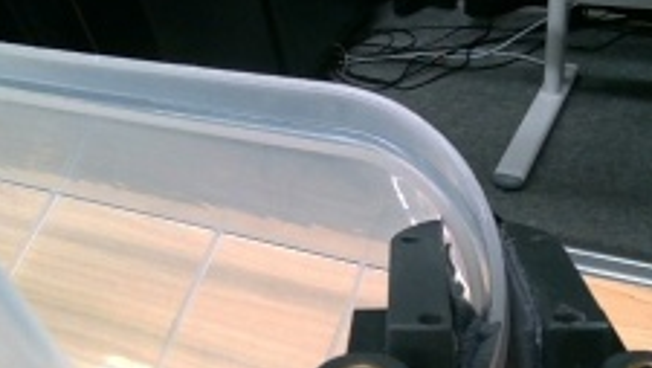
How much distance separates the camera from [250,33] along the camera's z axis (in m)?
1.551

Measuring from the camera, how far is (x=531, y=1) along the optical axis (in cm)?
186.7

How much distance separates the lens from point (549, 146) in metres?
1.429

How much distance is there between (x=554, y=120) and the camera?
1.492 m

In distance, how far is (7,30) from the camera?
4.515 ft

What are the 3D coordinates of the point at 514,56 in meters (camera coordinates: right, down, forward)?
(0.534, -0.360, 1.748)

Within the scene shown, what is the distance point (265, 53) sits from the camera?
1.578 metres

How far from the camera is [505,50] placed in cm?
177.3

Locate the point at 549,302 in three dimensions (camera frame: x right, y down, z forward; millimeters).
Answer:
(28, 15, 76)

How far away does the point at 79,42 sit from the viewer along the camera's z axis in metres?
1.467

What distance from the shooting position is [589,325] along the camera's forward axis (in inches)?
2.75

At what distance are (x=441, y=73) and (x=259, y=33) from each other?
52.4cm

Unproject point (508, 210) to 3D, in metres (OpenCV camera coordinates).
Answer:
(0.387, 0.055, 1.291)
